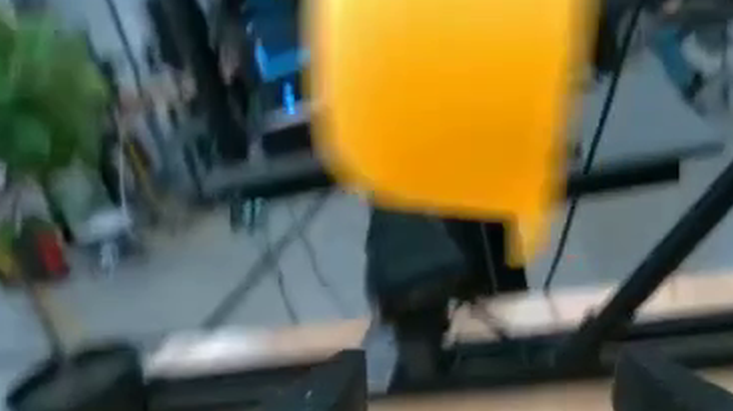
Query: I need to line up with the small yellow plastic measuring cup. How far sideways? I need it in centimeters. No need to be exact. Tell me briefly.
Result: 1 centimetre left, more or less.
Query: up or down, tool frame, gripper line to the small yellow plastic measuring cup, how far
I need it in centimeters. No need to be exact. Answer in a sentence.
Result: Nudge it 6 centimetres up.
